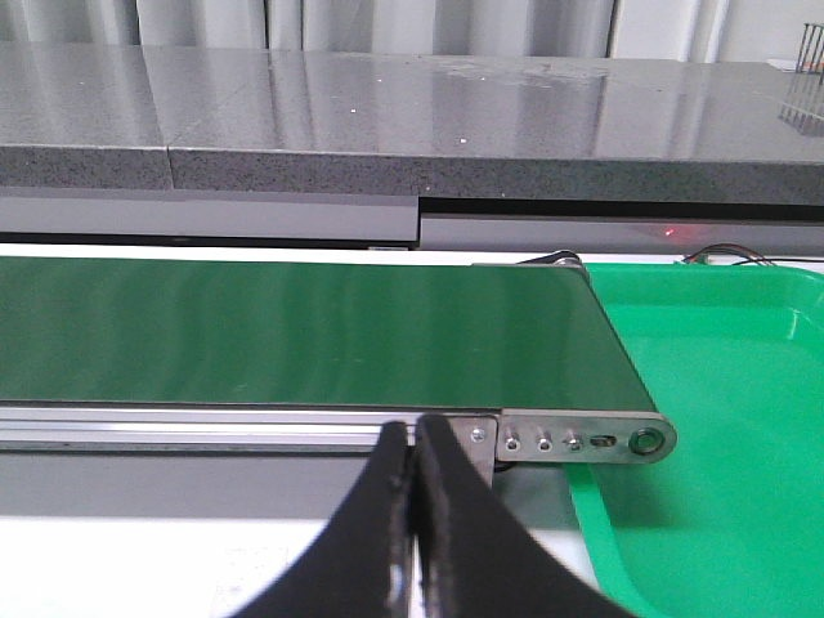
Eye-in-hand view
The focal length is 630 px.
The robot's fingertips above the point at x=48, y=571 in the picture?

yes

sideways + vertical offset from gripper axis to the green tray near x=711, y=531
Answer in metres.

right: 0.146 and down: 0.151

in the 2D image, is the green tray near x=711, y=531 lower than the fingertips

yes

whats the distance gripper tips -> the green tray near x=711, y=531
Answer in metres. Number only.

0.264

